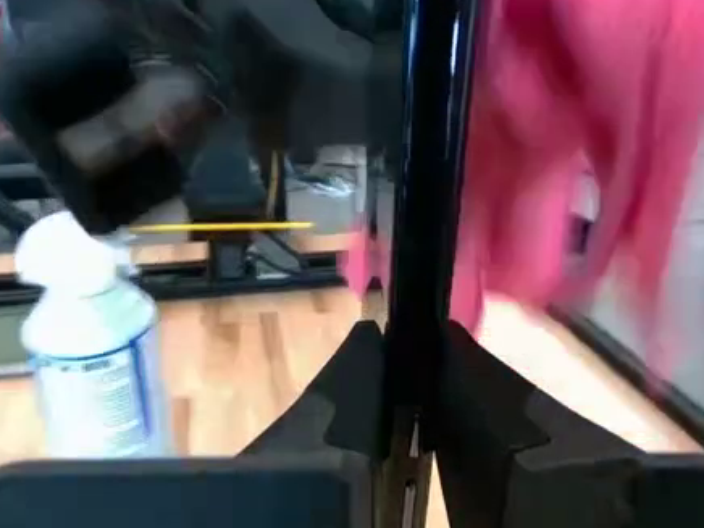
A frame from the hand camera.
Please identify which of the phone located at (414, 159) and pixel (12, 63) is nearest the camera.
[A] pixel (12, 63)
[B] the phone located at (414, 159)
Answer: B
